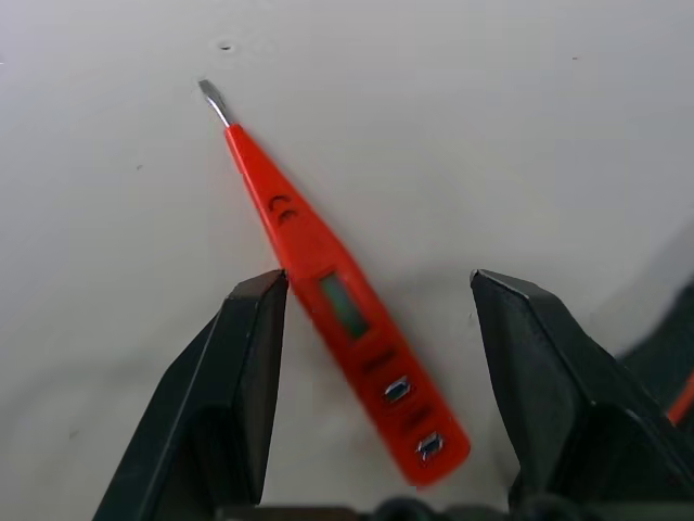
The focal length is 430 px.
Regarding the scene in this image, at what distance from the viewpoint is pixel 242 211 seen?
0.363ft

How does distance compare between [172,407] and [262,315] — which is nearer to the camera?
[172,407]

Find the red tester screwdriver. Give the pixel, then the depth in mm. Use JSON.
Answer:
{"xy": [326, 294], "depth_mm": 102}

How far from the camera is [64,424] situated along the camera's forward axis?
3.67 inches

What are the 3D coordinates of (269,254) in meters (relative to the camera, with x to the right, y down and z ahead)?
(-0.019, -0.002, 0.108)

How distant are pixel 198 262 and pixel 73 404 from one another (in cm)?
4.2

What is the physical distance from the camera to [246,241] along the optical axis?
4.27 inches

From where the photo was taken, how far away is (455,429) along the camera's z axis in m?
0.096

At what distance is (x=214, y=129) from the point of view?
0.382ft

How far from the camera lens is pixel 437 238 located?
11.1 cm

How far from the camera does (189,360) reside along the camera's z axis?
6.9 centimetres

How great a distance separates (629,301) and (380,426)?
0.238 feet

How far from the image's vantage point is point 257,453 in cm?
7.2

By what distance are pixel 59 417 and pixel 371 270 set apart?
79 millimetres

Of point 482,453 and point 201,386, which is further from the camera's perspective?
point 482,453

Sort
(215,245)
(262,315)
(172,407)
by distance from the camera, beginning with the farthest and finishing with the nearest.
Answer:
(215,245) → (262,315) → (172,407)

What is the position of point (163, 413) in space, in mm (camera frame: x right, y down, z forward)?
(-26, 22, 61)

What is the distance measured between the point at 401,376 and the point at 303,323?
0.026 metres
